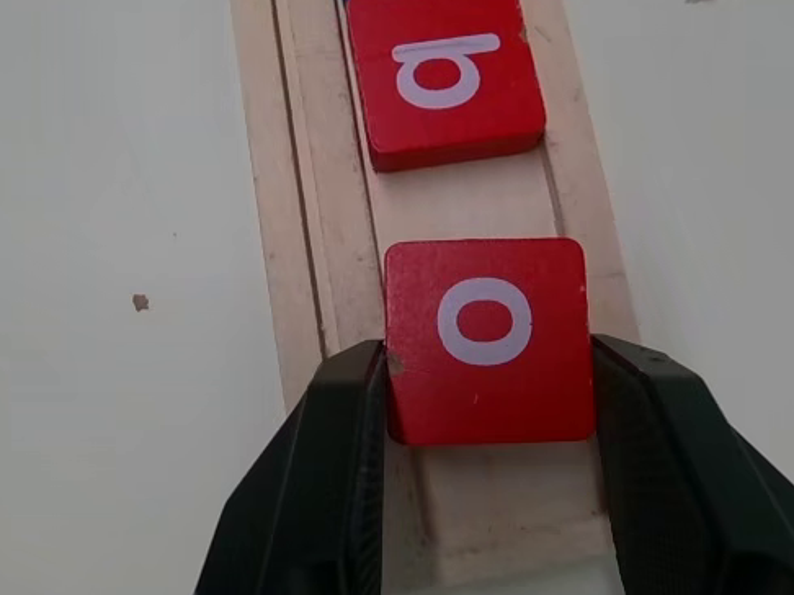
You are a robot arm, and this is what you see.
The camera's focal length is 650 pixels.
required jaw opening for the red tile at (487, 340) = 0.029 metres.
